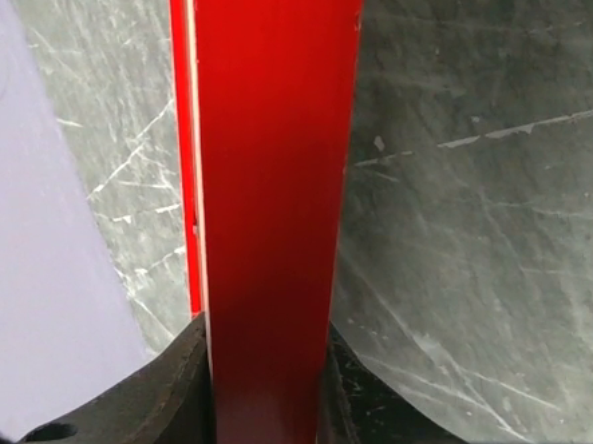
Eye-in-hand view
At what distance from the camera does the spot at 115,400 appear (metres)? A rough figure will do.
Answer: Somewhere near 0.09 metres.
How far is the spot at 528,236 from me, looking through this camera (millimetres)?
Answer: It's about 267 millimetres away.
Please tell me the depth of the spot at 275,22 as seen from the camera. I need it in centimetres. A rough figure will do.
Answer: About 7 centimetres from the camera.
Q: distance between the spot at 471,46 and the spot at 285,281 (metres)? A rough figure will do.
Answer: The distance is about 0.20 metres.
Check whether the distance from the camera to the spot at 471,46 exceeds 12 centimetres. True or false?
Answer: true
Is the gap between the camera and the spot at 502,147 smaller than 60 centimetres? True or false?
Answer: true
